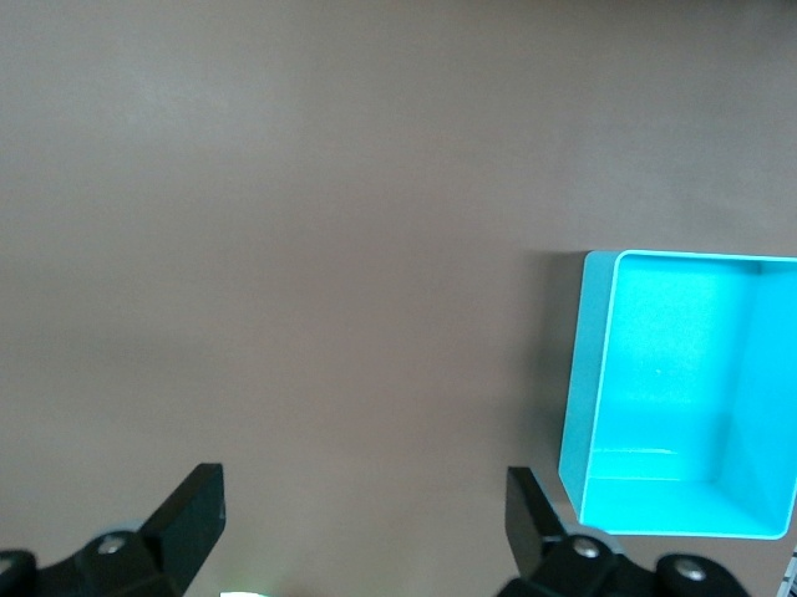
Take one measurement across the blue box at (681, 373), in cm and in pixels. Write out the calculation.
Actual span ≈ 32.6 cm
Endpoints: (676, 534), (685, 253)
Span in the image = √((685 − 676)² + (534 − 253)²) = 281 px
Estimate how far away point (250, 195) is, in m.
0.552
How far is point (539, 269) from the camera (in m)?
0.578
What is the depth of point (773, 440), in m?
0.569
